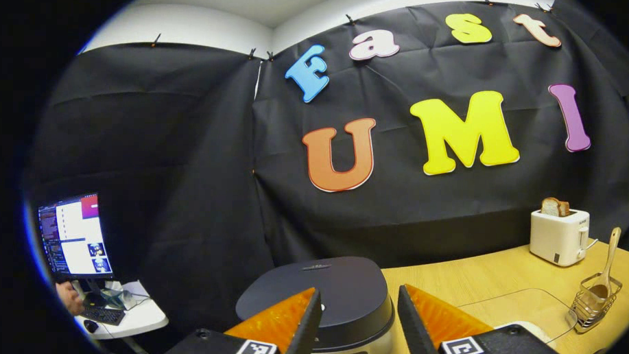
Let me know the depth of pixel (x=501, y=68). The distance from the camera to pixel (x=501, y=68) comes out to 17.5 inches.
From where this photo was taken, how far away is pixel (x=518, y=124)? Pixel (x=518, y=124) is at a depth of 16.8 inches.
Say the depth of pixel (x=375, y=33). The estimated depth of pixel (x=375, y=33) from the camera is 29.2 inches.
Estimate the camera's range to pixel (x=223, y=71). Pixel (x=223, y=71) lies at roughly 38.0 inches from the camera.
